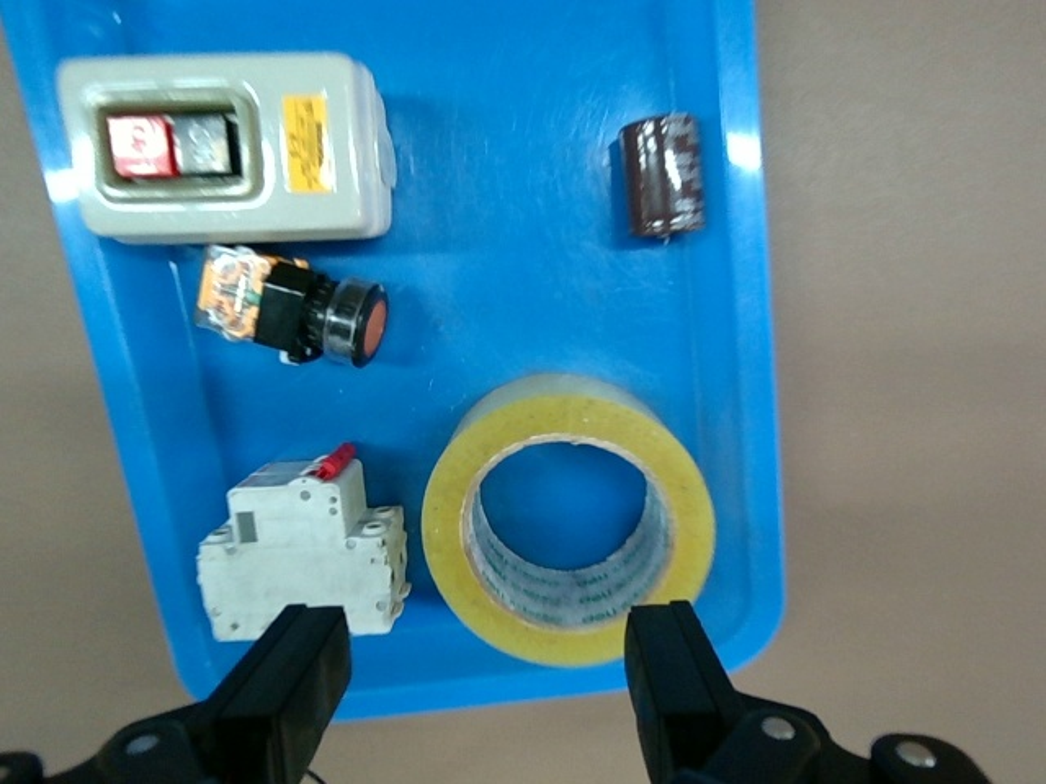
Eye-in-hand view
greater camera distance (the red-and-black push button, the white-and-grey switch box): the red-and-black push button
grip width for the dark capacitor: 2.8 cm
measured depth of the dark capacitor: 23.6 cm
foreground pick, the tape vs the white breaker: the white breaker
direct distance the tape at pixel (569, 520)–the white-and-grey switch box at pixel (231, 146): 20.1 cm
depth at the blue tray: 23.9 cm
